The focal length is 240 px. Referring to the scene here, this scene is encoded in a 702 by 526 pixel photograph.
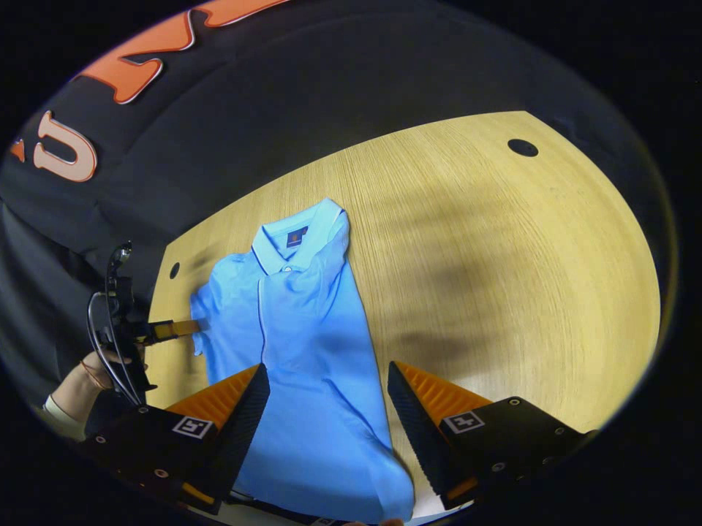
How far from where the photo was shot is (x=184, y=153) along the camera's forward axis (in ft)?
1.052

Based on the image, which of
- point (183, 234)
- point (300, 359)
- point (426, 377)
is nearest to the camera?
point (426, 377)

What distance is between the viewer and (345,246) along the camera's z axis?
29.3cm

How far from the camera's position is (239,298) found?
358mm

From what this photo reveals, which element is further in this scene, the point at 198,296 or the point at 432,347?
the point at 198,296

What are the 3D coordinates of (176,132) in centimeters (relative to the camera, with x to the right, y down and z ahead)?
(-29.0, -26.5, 26.0)

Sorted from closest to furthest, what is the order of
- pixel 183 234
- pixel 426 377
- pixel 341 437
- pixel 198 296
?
pixel 426 377
pixel 341 437
pixel 198 296
pixel 183 234

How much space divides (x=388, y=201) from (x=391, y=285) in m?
0.142

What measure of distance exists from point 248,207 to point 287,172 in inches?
5.01

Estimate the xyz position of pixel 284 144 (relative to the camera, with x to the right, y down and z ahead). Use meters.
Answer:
(-0.122, -0.267, 0.394)

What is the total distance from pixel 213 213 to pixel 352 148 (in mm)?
416

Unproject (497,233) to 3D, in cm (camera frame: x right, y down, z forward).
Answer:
(17.7, -4.0, 24.0)

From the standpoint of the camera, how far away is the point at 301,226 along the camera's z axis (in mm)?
366

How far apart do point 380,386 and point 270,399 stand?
0.148 metres

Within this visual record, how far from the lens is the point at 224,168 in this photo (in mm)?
410

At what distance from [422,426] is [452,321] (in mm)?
162

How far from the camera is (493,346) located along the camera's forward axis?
7.43 inches

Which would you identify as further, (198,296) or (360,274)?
(198,296)

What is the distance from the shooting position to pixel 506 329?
191mm

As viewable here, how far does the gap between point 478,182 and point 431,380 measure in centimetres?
29.7

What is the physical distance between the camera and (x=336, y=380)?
232 millimetres

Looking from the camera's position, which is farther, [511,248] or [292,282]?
[292,282]

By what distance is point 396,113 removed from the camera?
34.9 cm
